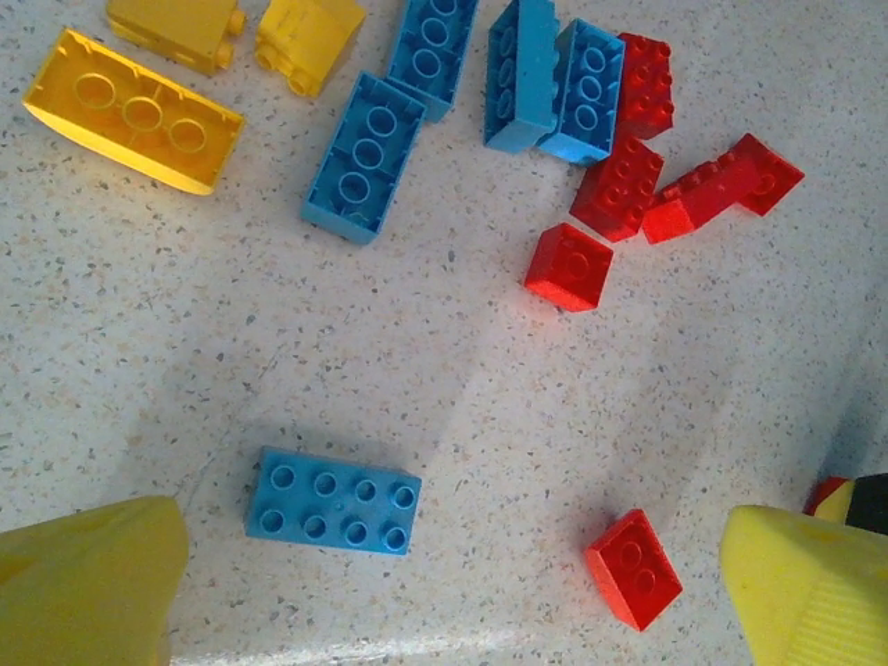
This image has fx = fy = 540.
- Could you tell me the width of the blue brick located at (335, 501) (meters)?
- About 0.032 m
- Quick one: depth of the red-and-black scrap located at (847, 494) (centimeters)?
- About 28.7 cm
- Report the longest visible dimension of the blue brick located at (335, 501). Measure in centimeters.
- About 6.3 cm
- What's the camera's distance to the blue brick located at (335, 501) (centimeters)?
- About 20.8 cm
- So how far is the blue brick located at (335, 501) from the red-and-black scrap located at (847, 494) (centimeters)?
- About 27.1 cm
